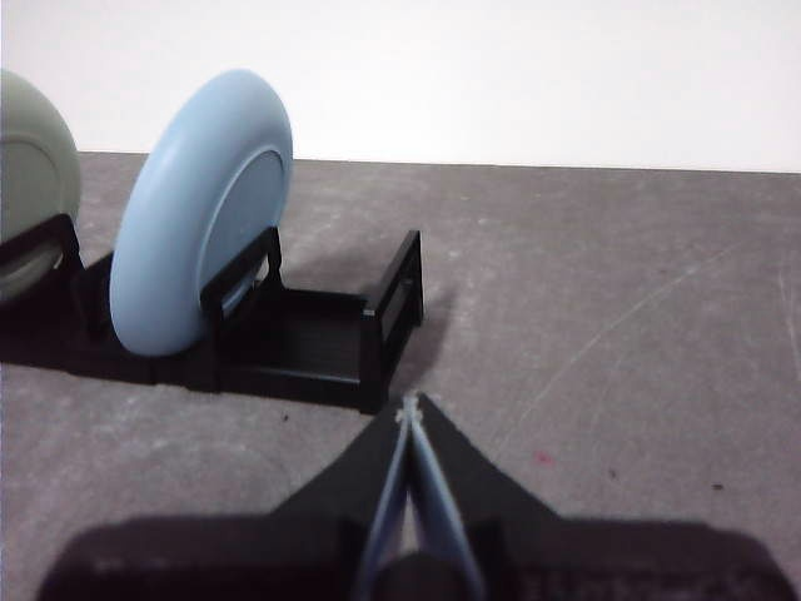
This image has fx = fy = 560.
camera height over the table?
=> The camera is at 25 cm.
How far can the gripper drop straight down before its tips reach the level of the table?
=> I'd estimate 16 cm.
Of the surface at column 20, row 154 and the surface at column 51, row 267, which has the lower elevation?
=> The surface at column 51, row 267 is lower.
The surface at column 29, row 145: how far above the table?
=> Its height is 14 cm.
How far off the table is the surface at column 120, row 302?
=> Its height is 10 cm.
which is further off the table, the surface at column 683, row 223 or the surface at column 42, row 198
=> It's the surface at column 42, row 198.
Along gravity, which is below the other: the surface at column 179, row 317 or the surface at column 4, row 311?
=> It's the surface at column 4, row 311.
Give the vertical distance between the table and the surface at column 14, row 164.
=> Its height is 13 cm.
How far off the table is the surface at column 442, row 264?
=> It's 0 cm up.
